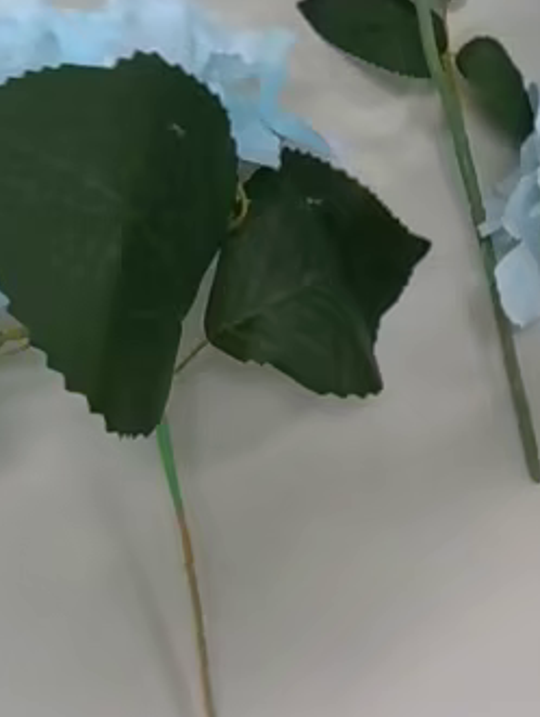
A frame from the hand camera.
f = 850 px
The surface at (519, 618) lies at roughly 384 millimetres from the camera.
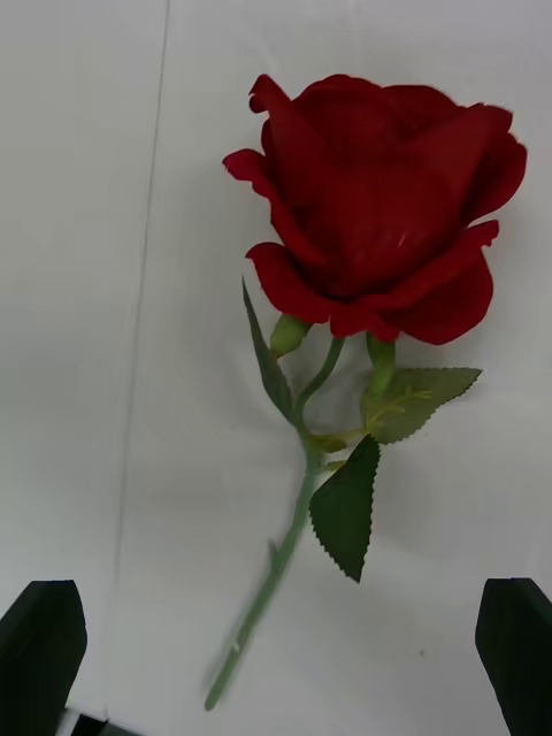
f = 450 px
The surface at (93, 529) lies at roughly 243 millimetres from the camera.
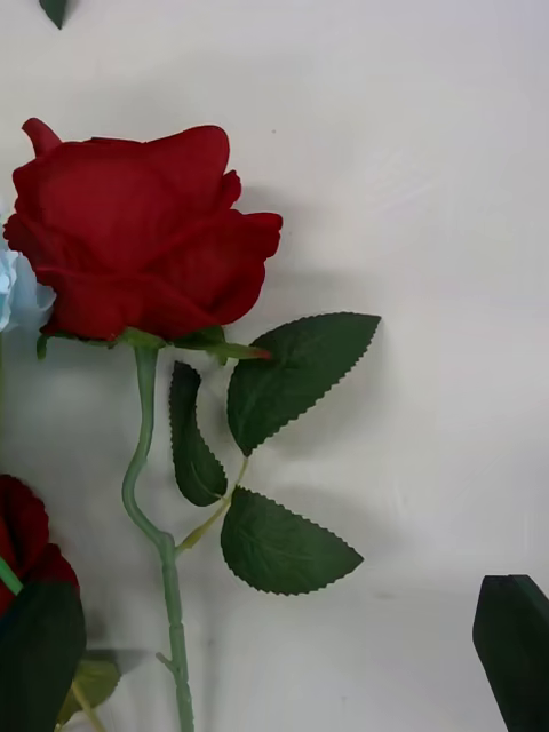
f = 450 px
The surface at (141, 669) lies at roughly 214 millimetres from the camera.
